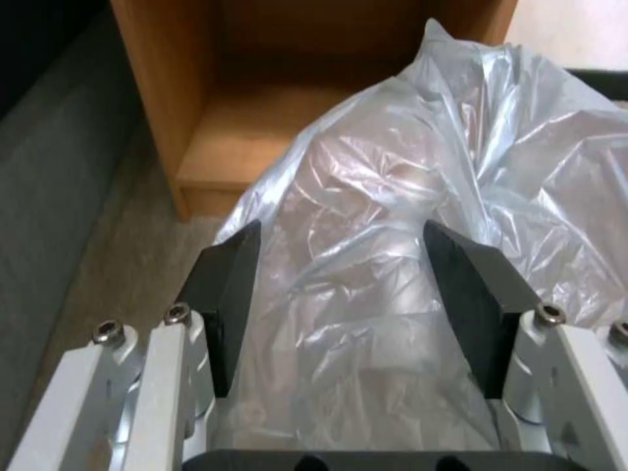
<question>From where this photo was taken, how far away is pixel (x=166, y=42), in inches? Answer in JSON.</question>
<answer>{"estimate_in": 16}</answer>
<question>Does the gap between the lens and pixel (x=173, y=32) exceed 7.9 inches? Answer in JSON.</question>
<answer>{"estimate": true}</answer>
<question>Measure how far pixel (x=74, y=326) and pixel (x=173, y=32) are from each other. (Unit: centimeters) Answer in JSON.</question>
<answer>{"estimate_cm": 31}</answer>
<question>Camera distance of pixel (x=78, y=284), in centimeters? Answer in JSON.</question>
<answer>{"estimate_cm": 43}</answer>
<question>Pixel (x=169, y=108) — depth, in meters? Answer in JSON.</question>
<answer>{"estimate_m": 0.41}</answer>
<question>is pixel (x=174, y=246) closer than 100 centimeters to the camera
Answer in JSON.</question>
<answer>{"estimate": true}</answer>
